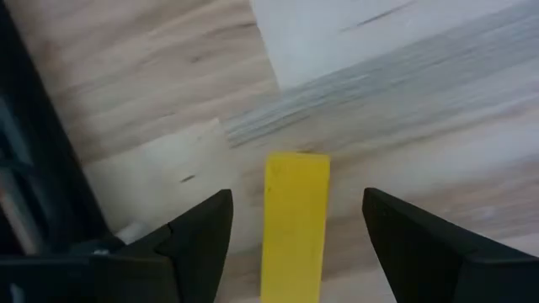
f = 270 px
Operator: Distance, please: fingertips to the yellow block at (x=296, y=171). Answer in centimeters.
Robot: 1.3 cm
